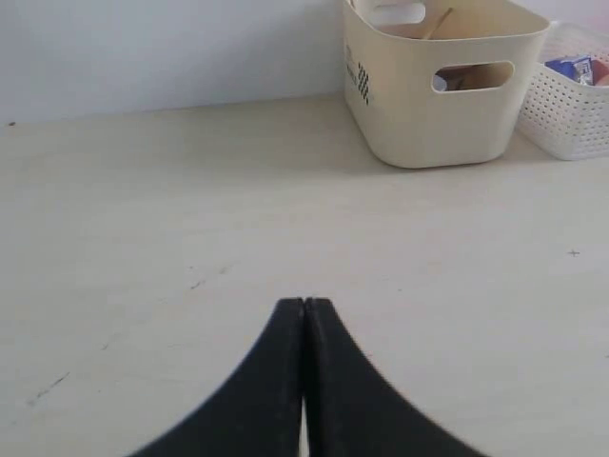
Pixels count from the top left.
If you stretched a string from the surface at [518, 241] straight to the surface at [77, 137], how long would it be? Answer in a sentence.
Taking depth into account, the surface at [518, 241] and the surface at [77, 137] are 52.5 centimeters apart.
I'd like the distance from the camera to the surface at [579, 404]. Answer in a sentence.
The distance between the lens and the surface at [579, 404] is 29.2 centimeters.
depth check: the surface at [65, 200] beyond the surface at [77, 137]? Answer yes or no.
No
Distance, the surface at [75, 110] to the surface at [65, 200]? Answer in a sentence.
The surface at [65, 200] lies at a distance from the surface at [75, 110] of about 20.7 centimeters.
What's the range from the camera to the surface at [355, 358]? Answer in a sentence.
The image puts the surface at [355, 358] at a depth of 8.7 centimeters.
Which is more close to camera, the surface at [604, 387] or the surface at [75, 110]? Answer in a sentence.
The surface at [604, 387] and the surface at [75, 110] differ in depth, and the closer of them is the surface at [604, 387].
